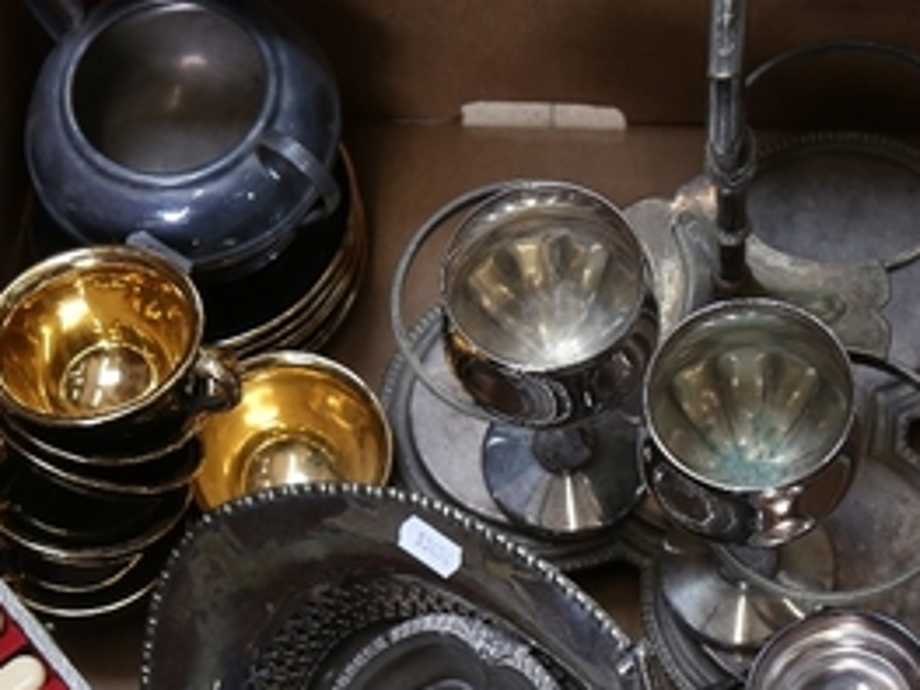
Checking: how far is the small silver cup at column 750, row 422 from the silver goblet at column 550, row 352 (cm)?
8.4 centimetres.
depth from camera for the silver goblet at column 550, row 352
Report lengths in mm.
1472 millimetres.
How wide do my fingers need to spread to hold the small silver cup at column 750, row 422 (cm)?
7.8 centimetres.
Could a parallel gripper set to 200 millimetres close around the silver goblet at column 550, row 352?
Yep.
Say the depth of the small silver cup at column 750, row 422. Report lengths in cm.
144.3 centimetres.
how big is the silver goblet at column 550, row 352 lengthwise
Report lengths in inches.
5.3 inches.
